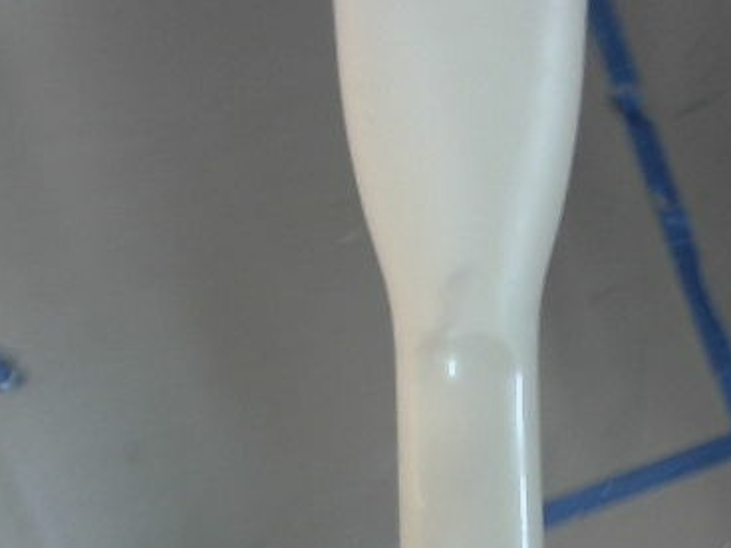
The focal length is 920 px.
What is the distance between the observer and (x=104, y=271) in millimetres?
313

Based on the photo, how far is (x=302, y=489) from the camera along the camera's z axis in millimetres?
321

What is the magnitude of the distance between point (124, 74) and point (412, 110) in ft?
0.634

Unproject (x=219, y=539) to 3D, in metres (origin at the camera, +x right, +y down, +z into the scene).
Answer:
(-0.051, 0.093, 0.321)

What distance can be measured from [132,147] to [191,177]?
0.022 m

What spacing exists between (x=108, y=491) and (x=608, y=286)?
0.618 feet

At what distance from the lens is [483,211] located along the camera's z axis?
0.469 ft

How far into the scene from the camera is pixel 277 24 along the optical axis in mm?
313

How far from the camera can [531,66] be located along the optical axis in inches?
5.60

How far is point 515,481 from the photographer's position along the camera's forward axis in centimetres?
14.2

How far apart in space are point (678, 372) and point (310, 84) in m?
0.164

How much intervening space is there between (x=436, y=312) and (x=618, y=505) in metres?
0.213

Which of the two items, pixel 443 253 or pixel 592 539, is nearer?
pixel 443 253

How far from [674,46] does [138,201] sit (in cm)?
19.1

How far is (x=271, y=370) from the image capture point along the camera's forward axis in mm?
319

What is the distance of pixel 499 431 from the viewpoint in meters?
0.142

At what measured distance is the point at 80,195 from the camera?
31.0 centimetres

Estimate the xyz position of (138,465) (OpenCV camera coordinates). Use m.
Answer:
(-0.078, 0.066, 0.318)

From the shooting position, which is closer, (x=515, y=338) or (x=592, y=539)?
(x=515, y=338)

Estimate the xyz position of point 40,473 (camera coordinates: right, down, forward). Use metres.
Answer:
(-0.111, 0.069, 0.317)

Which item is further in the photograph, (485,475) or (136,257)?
(136,257)
